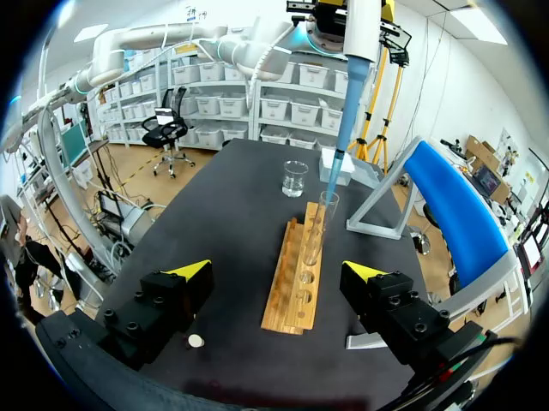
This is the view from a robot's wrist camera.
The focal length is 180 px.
What's the distance between the spot at pixel (333, 243) and the spot at pixel (189, 163) (m)? Looks like 2.085 m.
Given the spot at pixel (189, 163) and the spot at pixel (228, 205), return the one closer to the camera. That would be the spot at pixel (228, 205).
Which lies at a shorter distance from the camera: the spot at pixel (346, 177) or the spot at pixel (333, 243)? The spot at pixel (333, 243) sits closer.
